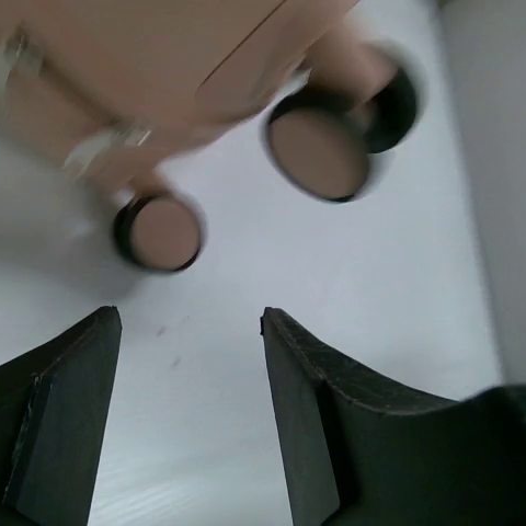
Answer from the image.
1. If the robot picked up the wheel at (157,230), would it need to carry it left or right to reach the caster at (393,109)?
right
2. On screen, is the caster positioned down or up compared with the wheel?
up
